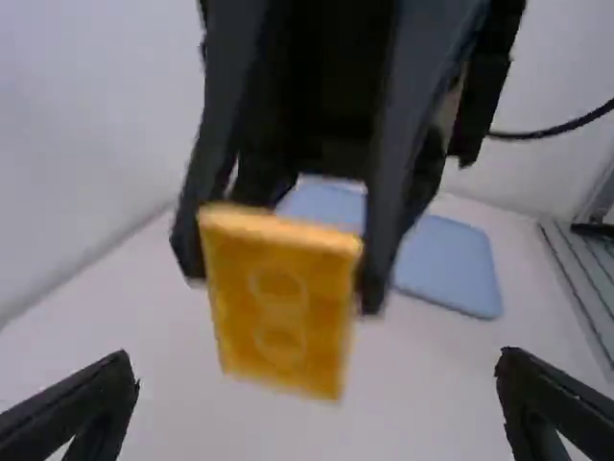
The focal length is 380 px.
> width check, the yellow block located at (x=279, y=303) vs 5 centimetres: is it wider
no
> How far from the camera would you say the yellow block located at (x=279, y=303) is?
approximately 3.0 inches
